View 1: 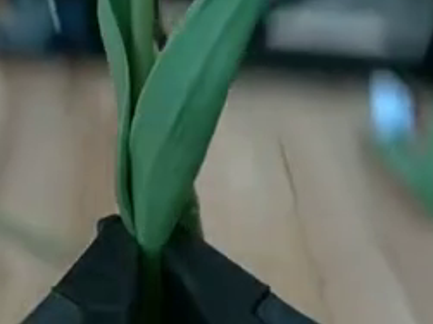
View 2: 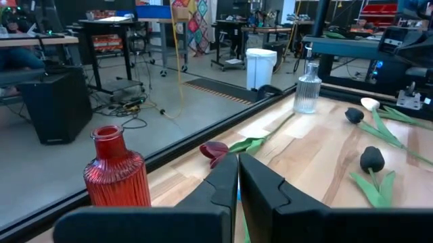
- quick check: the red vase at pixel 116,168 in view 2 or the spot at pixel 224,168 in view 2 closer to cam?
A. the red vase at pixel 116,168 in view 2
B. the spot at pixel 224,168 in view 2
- B.
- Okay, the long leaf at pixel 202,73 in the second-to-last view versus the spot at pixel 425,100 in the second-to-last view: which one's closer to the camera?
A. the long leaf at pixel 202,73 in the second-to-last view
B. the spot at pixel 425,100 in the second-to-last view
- A.
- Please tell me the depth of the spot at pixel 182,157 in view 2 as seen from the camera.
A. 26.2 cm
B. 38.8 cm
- B.
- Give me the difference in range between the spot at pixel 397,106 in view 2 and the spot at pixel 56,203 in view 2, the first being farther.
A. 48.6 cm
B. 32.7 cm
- B.
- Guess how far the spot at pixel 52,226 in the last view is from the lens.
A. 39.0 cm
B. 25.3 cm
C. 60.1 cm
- B.
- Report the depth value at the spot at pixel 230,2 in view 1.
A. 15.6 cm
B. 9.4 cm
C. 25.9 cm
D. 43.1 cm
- B.
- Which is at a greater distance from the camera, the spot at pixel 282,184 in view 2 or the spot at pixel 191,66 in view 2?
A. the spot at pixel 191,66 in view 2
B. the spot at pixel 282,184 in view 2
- A.
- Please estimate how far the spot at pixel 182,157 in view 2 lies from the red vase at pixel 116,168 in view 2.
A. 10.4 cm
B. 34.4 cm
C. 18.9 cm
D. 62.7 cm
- C.
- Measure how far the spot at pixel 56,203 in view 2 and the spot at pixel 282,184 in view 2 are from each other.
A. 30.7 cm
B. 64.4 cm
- A.
